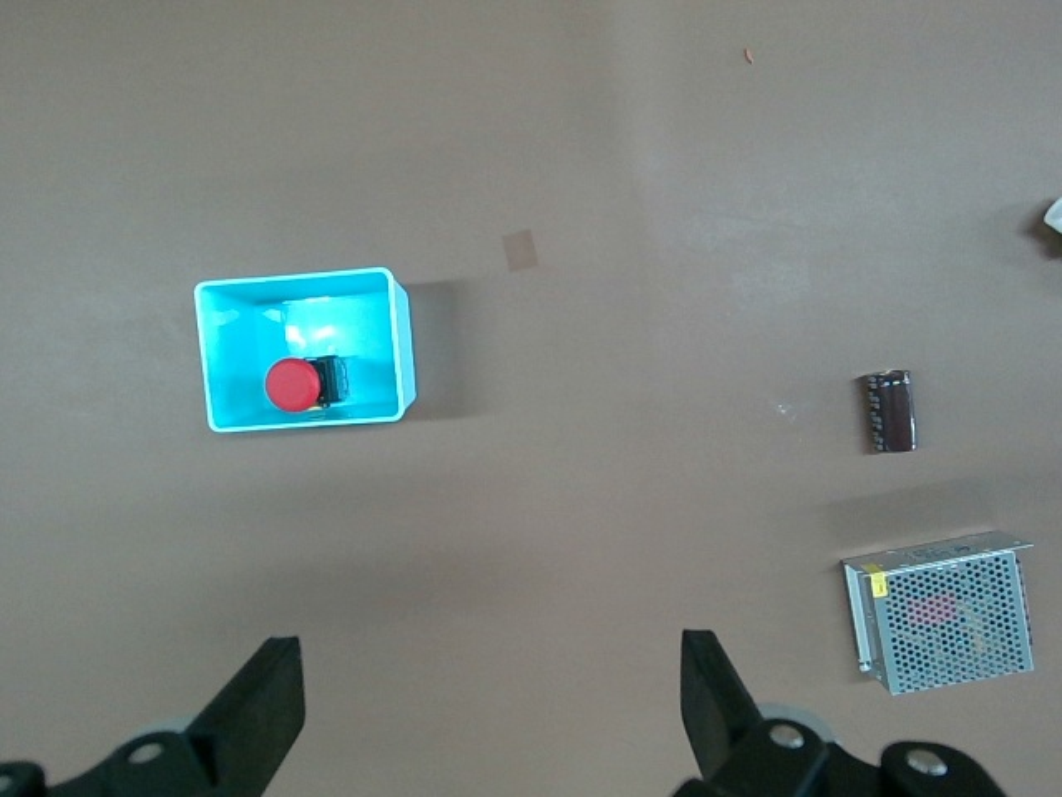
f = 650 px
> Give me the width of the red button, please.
3.7 cm
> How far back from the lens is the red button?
44.9 cm
